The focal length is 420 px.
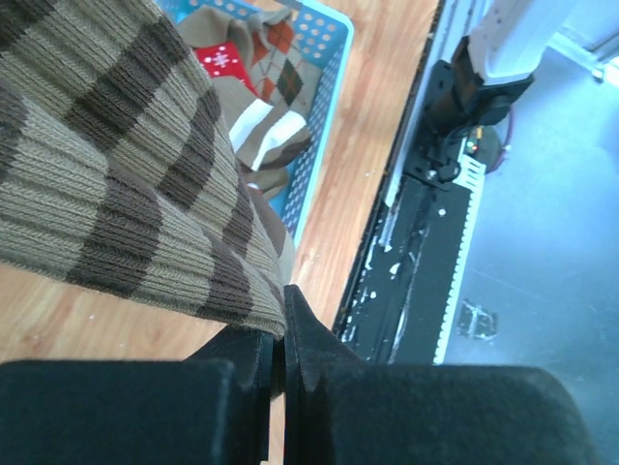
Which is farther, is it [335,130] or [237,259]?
[335,130]

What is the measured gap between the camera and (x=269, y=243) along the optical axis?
0.139 m

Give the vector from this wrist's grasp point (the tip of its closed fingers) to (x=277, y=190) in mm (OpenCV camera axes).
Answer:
(-27, -67, 318)

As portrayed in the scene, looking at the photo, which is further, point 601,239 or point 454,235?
point 601,239

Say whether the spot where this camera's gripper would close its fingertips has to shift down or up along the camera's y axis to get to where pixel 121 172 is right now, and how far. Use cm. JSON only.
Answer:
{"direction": "up", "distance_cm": 3.0}

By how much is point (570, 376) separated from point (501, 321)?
0.123m

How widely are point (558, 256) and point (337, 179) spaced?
344 mm

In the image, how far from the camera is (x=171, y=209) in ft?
0.247

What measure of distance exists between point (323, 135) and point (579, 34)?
0.591 m

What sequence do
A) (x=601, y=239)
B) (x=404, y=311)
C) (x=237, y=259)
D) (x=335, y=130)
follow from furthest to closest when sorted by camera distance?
(x=601, y=239)
(x=335, y=130)
(x=404, y=311)
(x=237, y=259)

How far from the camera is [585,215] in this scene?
2.124 ft

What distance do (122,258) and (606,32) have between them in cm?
90.0

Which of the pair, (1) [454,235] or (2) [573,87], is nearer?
(1) [454,235]

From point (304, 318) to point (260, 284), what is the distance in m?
0.016

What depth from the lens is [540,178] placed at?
2.085 ft

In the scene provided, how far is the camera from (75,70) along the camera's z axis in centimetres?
7.1

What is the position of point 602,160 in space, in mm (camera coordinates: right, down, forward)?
(466, -115, 691)

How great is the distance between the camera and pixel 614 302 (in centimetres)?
62.2

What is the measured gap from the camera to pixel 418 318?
1.667 feet

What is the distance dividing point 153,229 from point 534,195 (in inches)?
25.89

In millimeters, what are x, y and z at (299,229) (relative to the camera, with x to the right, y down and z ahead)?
(-10, -3, 398)

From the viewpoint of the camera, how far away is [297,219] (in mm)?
408

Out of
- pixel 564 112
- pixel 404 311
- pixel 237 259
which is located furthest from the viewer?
pixel 564 112

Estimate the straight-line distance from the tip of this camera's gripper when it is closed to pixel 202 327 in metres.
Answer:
0.305

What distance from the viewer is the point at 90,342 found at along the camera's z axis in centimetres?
38.7

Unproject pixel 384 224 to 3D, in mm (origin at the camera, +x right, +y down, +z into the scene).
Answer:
(93, -10, 529)

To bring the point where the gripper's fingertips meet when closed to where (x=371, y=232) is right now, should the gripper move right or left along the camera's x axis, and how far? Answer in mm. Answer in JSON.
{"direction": "right", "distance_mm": 86}
